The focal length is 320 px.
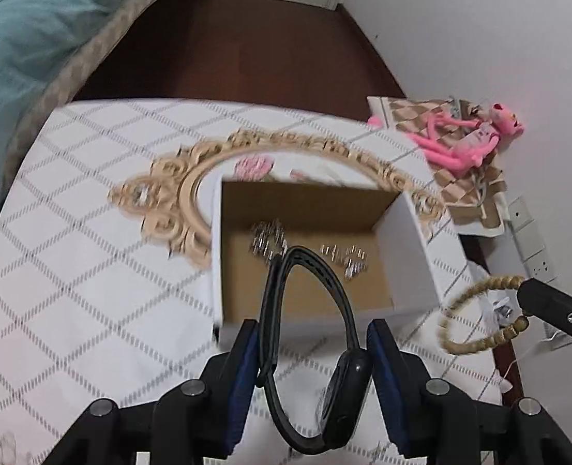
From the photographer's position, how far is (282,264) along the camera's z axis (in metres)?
0.131

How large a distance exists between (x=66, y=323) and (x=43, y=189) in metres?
0.161

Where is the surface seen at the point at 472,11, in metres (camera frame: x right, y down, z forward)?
(0.657, -0.825, 0.801)

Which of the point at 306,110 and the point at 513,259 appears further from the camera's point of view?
the point at 306,110

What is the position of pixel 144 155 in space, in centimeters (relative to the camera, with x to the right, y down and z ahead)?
(-16.3, -8.8, 33.2)

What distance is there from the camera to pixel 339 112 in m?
1.229

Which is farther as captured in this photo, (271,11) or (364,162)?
(271,11)

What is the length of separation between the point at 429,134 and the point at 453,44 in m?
0.473

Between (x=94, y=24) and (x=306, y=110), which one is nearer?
(x=94, y=24)

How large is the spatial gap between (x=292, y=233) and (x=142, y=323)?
0.548ft

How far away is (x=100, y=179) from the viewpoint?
0.304 m

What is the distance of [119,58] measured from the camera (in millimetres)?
1130

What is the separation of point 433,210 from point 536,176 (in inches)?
22.69

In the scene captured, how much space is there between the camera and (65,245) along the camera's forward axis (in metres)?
0.257

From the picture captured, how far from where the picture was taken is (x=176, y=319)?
0.251 metres

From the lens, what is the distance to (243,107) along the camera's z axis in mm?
411

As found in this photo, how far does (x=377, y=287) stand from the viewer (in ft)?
1.014
